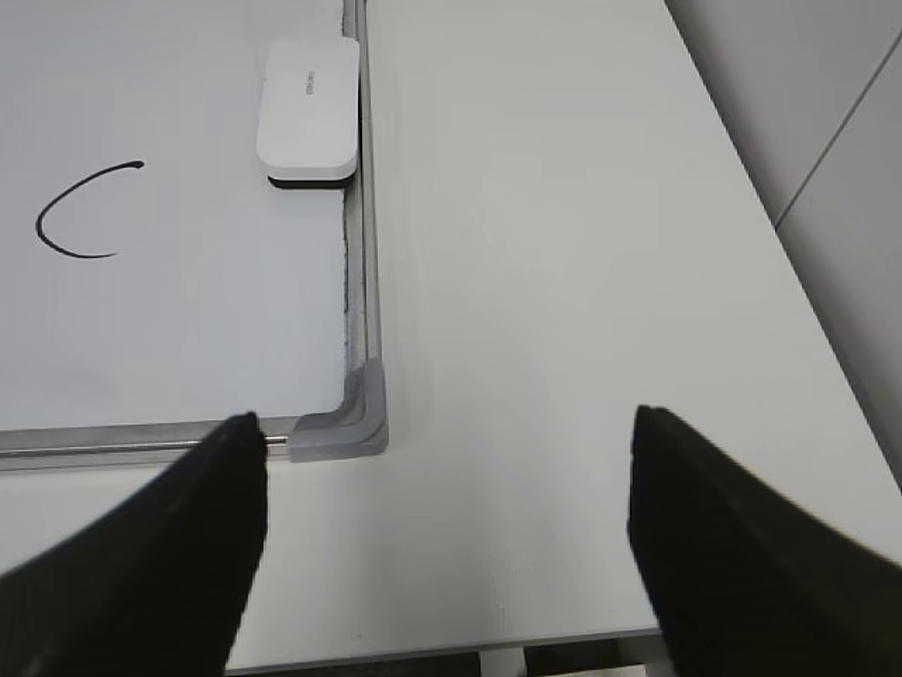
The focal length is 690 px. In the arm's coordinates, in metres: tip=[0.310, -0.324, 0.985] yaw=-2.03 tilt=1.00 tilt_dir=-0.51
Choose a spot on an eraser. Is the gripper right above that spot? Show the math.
Eraser: at (309, 107)
Spot straight below the gripper: (400, 640)
Gap right in the picture ≈ -0.067 m
Gap up in the picture ≈ 0.314 m
Picture right, in the arm's axes = (cos(yaw), sin(yaw)) = (cos(-2.03), sin(-2.03)) = (-0.443, -0.896)
Picture up, in the arm's axes = (-sin(yaw), cos(yaw)) = (0.896, -0.443)
Move = gap right * picture right + gap up * picture up = -0.067 * (-0.443, -0.896) + 0.314 * (0.896, -0.443) = (0.311, -0.079) m
New position = tip + move = (0.310, -0.324) + (0.311, -0.079) = (0.621, -0.403) m
Length of the move = sqrt(0.311^2 + (-0.079)^2) = 0.321 m
Lined up (within 0.02 m)? 0.321 >= 0.02, so no
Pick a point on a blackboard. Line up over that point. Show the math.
Blackboard: at (360, 282)
Spot straight below the gripper: (400, 640)
Gap right in the picture ≈ -0.028 m
Gap up in the picture ≈ 0.189 m
Picture right, in the arm's axes = (cos(yaw), sin(yaw)) = (cos(-2.03), sin(-2.03)) = (-0.443, -0.896)
Picture up, in the arm's axes = (-sin(yaw), cos(yaw)) = (0.896, -0.443)
Move = gap right * picture right + gap up * picture up = -0.028 * (-0.443, -0.896) + 0.189 * (0.896, -0.443) = (0.182, -0.059) m
New position = tip + move = (0.310, -0.324) + (0.182, -0.059) = (0.492, -0.383) m
Length of the move = sqrt(0.182^2 + (-0.059)^2) = 0.191 m
Lined up before the move (within 0.02 m)? 0.191 >= 0.02, so no
